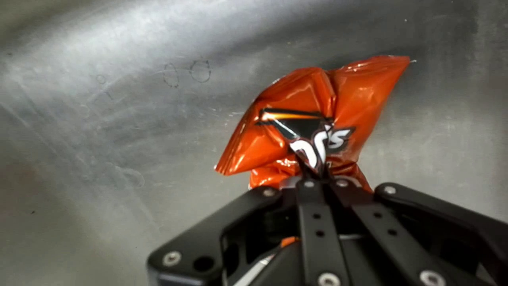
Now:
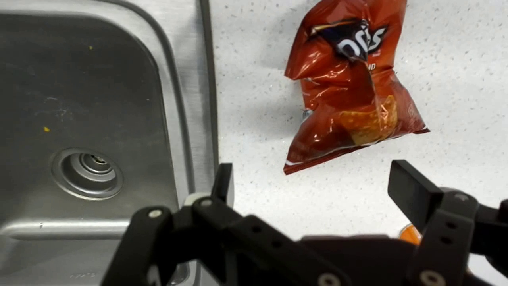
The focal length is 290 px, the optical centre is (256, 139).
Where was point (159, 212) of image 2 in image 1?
on the gripper
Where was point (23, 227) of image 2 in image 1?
out of view
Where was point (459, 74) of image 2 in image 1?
out of view
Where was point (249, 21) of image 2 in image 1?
out of view
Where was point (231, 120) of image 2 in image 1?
out of view
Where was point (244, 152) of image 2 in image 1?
out of view
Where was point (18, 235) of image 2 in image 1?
out of view
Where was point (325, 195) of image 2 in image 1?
out of view
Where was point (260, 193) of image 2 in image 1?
out of view
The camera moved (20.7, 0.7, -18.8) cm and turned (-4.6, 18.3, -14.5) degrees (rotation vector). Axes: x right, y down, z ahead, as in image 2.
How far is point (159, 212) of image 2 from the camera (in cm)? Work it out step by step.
Same point in image 1: it moves with the camera, so can't triangulate
Depth ~ 10.8 cm
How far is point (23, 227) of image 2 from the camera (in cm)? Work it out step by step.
Same point in image 1: out of view, so can't triangulate
Depth ~ 53.8 cm
